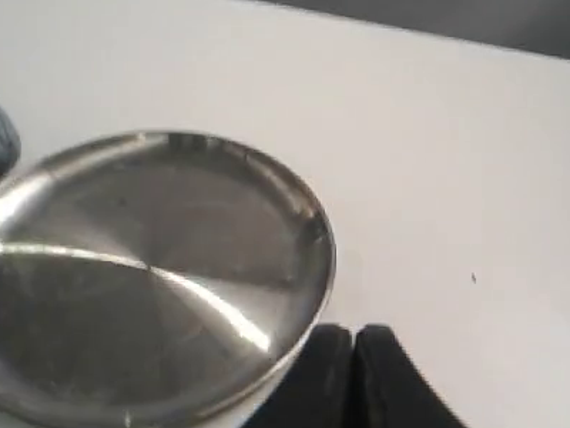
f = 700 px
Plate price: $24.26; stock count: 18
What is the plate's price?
The plate's price is $24.26.
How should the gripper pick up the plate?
Pinch it firmly by the rim and lift slowly, since the smooth metal could slip.
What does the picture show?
The picture shows an empty, shiny metal plate on a white surface, with black gripper fingers at the bottom edge.
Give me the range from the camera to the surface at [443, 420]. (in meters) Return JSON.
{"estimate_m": 0.083}
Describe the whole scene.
A round, shiny metal plate with nothing on it sits on a white surface. Black gripper fingers show at the bottom edge, and part of a dark object is visible at the left edge. There is a small dark speck on the right side of the surface.
